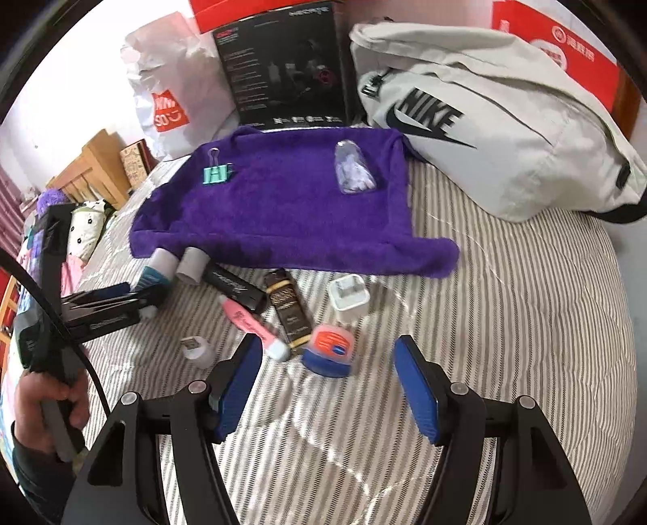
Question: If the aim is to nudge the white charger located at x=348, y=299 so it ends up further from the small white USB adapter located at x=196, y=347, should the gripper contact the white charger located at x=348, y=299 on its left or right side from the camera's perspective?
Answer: left

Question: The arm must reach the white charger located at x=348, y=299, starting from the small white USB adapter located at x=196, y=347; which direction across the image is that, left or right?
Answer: right

